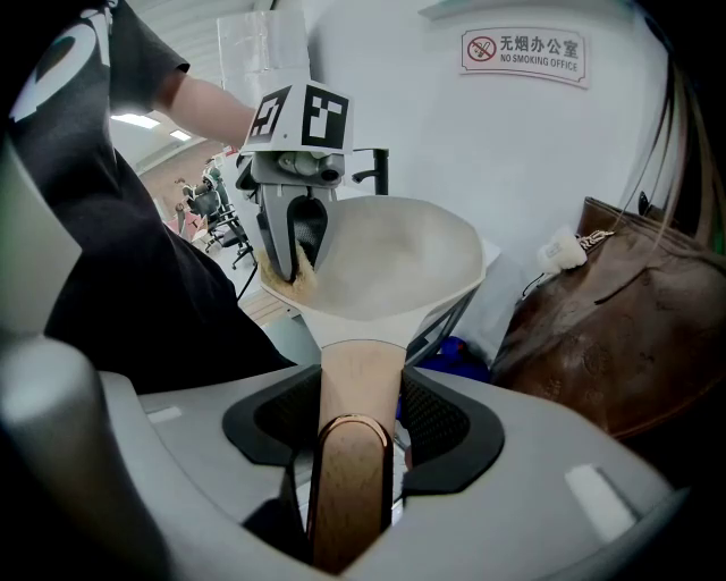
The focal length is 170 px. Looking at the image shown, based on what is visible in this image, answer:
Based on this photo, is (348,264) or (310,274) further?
(348,264)

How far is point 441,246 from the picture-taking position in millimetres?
263

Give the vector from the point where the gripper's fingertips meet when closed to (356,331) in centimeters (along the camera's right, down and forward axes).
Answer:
(0.2, -1.7, 1.3)

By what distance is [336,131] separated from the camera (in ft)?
0.415

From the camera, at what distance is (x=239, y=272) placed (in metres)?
2.276

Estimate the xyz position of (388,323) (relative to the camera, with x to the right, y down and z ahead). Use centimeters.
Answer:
(1.8, 3.1, 12.4)

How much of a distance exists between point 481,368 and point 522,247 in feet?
1.175

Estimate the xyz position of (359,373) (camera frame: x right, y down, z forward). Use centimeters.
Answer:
(-0.3, 5.7, 9.9)

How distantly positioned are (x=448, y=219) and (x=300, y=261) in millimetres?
234

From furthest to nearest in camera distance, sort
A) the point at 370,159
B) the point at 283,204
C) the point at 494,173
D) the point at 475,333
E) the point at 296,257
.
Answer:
the point at 370,159 > the point at 475,333 > the point at 494,173 > the point at 296,257 > the point at 283,204

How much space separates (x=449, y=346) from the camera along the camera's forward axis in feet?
1.611

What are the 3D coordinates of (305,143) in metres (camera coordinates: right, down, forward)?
(-0.048, -0.112, 0.112)

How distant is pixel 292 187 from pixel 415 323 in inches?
6.57

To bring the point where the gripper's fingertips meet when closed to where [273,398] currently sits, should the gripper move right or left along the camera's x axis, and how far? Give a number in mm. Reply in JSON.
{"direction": "left", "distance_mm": 31}

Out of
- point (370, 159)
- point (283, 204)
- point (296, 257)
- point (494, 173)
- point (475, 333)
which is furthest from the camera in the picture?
point (370, 159)

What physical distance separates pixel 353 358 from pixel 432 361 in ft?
1.554

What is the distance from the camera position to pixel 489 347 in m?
0.438

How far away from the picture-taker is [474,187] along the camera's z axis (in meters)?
0.327

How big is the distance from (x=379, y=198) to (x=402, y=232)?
82mm

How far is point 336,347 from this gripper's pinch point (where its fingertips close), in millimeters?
15

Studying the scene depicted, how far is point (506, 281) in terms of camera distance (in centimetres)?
34.7

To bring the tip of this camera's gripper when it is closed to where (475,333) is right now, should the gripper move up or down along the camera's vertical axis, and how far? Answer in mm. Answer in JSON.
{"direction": "down", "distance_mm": 107}

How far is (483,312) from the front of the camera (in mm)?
426

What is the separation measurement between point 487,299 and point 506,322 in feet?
0.277

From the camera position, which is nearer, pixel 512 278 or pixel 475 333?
pixel 512 278

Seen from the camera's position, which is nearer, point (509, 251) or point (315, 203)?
point (315, 203)

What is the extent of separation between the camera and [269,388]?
65 mm
